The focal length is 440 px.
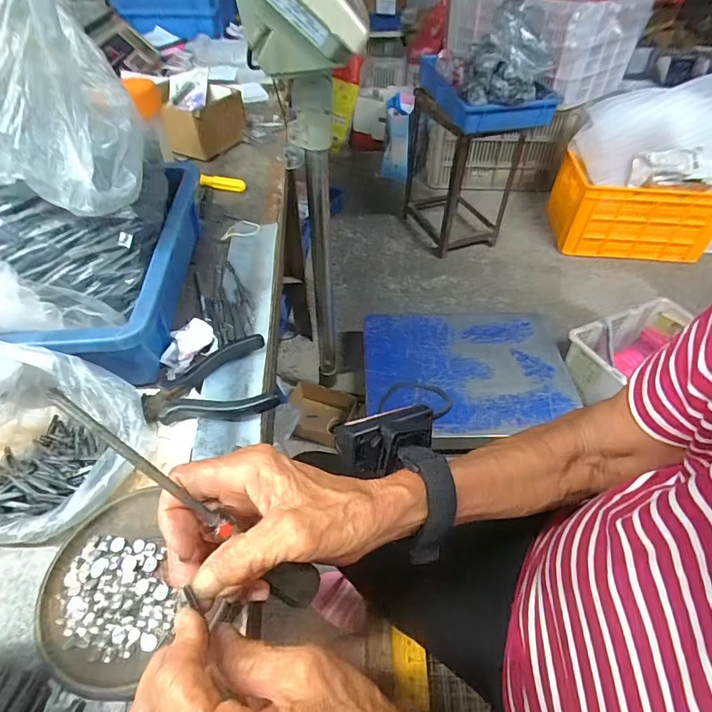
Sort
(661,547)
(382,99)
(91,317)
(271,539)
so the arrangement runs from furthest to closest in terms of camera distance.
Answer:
1. (382,99)
2. (91,317)
3. (661,547)
4. (271,539)

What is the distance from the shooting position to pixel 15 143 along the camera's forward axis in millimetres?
295

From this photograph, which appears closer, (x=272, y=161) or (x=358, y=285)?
(x=272, y=161)

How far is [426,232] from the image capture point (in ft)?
5.577

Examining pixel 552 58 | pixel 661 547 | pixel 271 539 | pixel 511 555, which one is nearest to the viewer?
pixel 271 539

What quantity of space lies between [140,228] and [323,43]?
300mm

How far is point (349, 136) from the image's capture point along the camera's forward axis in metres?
2.123

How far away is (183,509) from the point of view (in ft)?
0.702

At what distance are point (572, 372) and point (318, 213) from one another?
2.499ft

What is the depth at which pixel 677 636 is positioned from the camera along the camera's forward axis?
0.209 m

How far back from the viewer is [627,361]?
1272mm

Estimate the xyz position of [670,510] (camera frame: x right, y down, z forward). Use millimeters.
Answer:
(161, 79, 227)

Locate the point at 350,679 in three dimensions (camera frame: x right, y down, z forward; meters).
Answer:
(-0.002, 0.131, 0.180)

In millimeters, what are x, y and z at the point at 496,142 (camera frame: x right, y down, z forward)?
(543, -824, 1708)

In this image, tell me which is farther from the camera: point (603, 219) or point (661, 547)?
point (603, 219)

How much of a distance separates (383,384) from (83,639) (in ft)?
2.759

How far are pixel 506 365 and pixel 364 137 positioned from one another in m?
1.552

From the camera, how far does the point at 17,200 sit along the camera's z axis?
34.0 centimetres

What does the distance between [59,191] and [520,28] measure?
1211mm

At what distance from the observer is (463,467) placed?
28.4 cm

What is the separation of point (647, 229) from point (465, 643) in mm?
1560

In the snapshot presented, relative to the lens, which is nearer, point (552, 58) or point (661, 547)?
point (661, 547)

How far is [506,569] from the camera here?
41.2 cm
